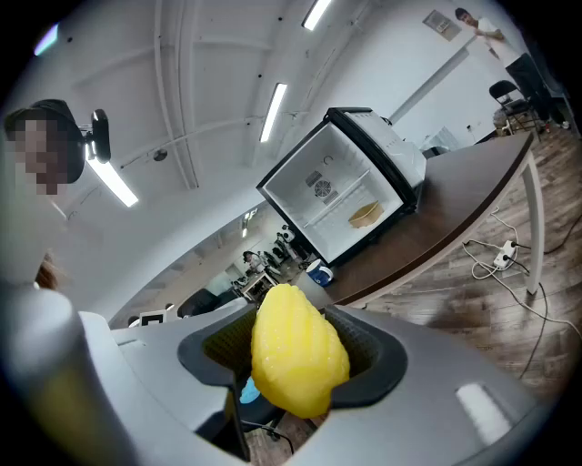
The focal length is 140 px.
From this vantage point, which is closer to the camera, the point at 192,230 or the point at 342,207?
the point at 342,207

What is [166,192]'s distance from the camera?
236.1 centimetres

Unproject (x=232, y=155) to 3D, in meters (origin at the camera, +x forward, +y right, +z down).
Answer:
(3.070, -1.488, -2.016)

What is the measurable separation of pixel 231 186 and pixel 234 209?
722 millimetres

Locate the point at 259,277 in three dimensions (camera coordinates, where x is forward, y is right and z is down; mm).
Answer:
(3533, -830, 1154)

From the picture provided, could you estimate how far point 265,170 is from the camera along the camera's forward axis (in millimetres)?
4013

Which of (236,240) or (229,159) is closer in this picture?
(229,159)

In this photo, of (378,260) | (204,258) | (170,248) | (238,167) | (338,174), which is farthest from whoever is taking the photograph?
(204,258)

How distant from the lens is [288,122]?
302.8 cm

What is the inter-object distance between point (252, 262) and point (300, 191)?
3.665 metres

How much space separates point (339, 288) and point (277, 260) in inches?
186.31

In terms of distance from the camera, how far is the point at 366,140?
0.393 m

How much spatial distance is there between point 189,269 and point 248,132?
451.5 cm

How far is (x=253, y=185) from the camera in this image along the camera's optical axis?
3.670m

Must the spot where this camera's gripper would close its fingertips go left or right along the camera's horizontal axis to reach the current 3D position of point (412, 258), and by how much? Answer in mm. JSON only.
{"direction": "right", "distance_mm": 307}

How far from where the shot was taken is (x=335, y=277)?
503 millimetres

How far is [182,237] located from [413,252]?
3464mm

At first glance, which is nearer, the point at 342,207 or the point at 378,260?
the point at 378,260

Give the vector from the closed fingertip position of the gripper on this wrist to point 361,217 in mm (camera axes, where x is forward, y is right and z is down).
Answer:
(409, 293, -118)

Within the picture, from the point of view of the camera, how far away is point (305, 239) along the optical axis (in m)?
0.557

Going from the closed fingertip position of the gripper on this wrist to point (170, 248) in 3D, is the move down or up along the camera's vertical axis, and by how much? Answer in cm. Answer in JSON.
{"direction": "down", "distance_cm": 25.9}

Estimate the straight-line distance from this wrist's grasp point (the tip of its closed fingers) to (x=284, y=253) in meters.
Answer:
5.083

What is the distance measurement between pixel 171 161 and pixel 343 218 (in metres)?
3.119

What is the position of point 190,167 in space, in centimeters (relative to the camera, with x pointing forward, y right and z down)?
(230.7, -207.4, -139.1)

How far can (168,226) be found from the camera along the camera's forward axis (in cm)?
242.4

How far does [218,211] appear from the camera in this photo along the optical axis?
3028mm

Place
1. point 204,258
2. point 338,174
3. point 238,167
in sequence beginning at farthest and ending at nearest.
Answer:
1. point 204,258
2. point 238,167
3. point 338,174
